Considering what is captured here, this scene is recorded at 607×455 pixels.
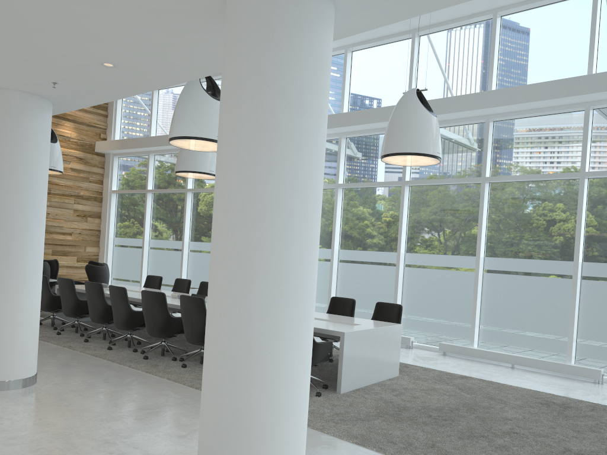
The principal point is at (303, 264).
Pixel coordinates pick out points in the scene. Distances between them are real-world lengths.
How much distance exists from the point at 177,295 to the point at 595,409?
6304 mm

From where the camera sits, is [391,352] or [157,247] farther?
[157,247]

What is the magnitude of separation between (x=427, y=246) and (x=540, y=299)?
2.28 meters

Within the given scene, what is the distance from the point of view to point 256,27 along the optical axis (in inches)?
114

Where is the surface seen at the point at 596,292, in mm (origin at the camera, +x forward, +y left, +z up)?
(8152, -4546, -442)

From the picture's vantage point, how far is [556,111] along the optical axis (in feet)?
27.9

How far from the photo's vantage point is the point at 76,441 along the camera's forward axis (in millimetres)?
4185

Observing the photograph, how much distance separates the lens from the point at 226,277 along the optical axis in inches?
116

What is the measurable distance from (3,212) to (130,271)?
10.3 metres

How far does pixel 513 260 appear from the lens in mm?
9021

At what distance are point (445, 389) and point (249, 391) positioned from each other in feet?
14.7

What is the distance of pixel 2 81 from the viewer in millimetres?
5119

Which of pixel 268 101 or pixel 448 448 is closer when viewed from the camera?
pixel 268 101

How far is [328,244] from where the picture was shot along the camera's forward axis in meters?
11.5

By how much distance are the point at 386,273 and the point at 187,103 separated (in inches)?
208

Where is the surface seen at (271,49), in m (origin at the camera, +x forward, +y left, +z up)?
(2.87, 0.18, 1.17)

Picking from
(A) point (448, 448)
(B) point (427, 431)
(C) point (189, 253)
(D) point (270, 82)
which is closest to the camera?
(D) point (270, 82)

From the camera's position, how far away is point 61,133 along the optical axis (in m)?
14.7

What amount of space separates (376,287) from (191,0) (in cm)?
814

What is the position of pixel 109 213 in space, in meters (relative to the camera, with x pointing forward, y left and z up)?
(15.72, 5.81, 1.51)

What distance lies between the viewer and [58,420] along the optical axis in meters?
4.65

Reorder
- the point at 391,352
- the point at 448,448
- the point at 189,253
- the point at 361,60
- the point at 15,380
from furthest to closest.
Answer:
the point at 189,253, the point at 361,60, the point at 391,352, the point at 15,380, the point at 448,448

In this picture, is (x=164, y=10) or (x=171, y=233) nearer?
(x=164, y=10)
